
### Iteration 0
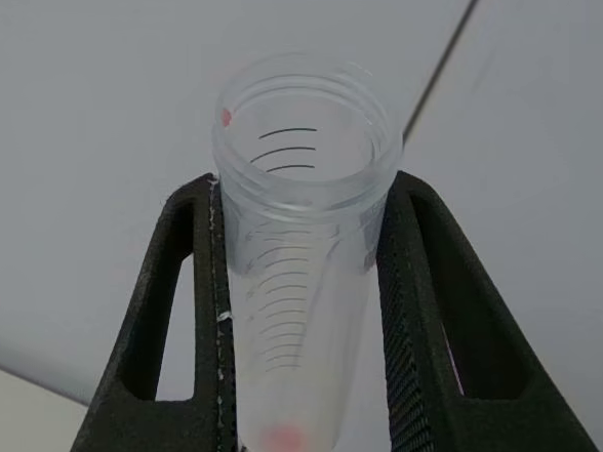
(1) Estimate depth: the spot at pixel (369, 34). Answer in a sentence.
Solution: It's roughly 13.2 inches from the lens.
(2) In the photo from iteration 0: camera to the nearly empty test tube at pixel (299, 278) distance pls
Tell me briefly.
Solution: 6.1 inches from the camera.
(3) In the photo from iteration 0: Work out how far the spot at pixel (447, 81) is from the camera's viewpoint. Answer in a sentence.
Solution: The depth is 13.5 inches.

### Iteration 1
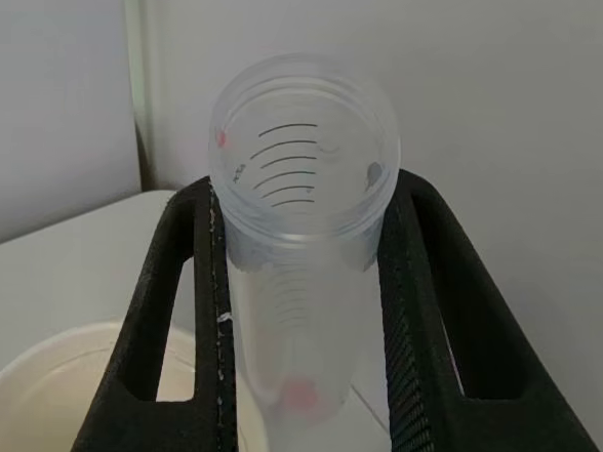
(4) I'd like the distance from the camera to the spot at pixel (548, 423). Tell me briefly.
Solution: Close to 3.2 inches.
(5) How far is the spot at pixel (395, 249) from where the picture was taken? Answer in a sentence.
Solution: The camera is 4.3 inches from the spot at pixel (395, 249).
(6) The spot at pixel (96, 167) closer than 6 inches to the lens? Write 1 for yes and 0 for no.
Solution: 0

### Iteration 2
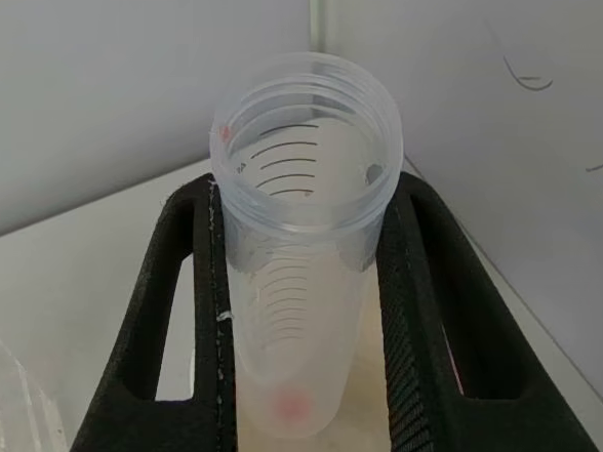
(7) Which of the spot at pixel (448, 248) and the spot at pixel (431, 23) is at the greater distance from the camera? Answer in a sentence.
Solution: The spot at pixel (431, 23) lies farther out.
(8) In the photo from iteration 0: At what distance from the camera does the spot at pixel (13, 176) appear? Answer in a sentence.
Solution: The camera is 15.4 inches from the spot at pixel (13, 176).

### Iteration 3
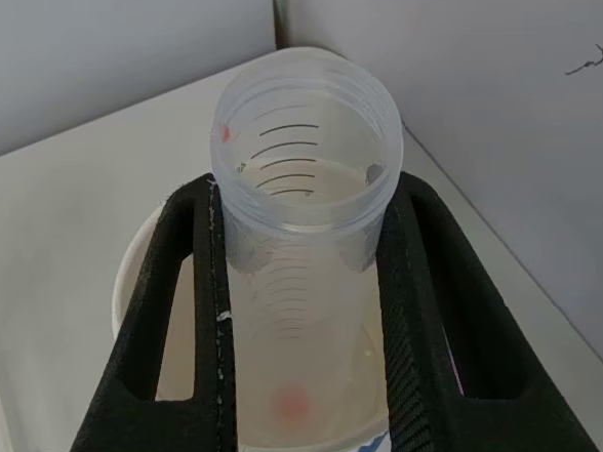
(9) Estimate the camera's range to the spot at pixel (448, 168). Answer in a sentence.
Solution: The spot at pixel (448, 168) sits about 11.1 inches away.
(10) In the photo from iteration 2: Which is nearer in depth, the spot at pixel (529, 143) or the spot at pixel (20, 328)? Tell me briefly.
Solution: The spot at pixel (529, 143), I think.
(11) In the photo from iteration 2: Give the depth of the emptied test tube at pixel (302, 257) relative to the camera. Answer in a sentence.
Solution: It's roughly 4.6 inches from the lens.
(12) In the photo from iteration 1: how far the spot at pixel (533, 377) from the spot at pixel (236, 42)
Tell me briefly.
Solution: ~8.5 inches
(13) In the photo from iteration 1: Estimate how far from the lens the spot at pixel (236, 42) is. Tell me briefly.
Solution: Roughly 10.7 inches.
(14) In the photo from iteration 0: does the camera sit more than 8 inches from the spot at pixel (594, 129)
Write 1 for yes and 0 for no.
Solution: 1
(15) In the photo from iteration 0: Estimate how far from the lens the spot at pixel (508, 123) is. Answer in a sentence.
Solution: It's about 13.8 inches away.
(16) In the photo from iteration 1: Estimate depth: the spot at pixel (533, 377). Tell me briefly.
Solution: Roughly 3.4 inches from the viewpoint.
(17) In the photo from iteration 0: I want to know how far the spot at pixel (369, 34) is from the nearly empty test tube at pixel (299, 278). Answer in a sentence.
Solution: It's about 8.4 inches.
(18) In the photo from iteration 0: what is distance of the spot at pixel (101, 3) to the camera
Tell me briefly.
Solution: 13.4 inches.
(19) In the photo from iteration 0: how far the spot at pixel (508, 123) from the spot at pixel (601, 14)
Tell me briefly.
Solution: 2.5 inches
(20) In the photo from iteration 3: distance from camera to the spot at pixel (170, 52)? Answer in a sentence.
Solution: It's about 13.0 inches away.
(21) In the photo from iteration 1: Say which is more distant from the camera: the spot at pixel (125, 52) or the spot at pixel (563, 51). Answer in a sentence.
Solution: The spot at pixel (125, 52) is the more distant one.
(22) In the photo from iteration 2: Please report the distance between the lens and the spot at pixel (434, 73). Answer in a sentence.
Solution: It's about 11.2 inches away.
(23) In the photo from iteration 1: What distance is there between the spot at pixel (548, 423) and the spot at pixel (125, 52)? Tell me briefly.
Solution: Close to 11.1 inches.
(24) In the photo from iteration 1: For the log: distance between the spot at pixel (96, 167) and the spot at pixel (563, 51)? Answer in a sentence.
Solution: That's roughly 10.1 inches.
